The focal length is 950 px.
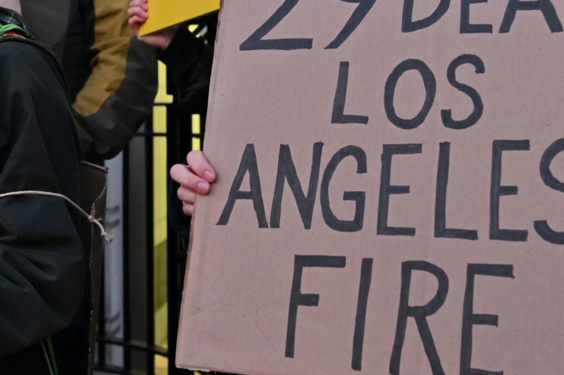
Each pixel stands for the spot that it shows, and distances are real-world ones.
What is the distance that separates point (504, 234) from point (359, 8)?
0.42 metres

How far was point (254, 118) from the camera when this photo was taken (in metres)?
1.53

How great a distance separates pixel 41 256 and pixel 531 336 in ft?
2.70

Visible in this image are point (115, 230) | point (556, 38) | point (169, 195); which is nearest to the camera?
point (556, 38)

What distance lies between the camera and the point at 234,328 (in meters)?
1.50

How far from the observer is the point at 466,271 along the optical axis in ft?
4.61

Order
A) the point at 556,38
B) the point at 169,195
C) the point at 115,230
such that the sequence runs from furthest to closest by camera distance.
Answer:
1. the point at 115,230
2. the point at 169,195
3. the point at 556,38

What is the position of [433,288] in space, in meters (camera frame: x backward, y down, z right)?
(-1.42, 0.15, 0.22)

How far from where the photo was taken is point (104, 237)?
6.98 ft

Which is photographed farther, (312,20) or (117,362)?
(117,362)

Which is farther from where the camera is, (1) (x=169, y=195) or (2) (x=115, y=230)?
(2) (x=115, y=230)

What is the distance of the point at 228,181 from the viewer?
1527 millimetres

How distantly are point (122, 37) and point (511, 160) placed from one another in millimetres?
1919

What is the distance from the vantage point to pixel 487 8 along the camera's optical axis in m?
1.46

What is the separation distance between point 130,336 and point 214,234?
3.83 meters

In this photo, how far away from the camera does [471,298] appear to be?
1399mm

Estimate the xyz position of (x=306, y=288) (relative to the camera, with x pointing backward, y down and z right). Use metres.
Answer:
(-1.47, 0.15, 0.04)

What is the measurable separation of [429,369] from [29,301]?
670mm

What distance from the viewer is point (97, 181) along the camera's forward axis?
7.54 feet

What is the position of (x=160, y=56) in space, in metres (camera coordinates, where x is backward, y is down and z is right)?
(-2.59, -0.36, -0.34)

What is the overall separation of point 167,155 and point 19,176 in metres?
1.88

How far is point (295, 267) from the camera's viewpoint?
148 centimetres
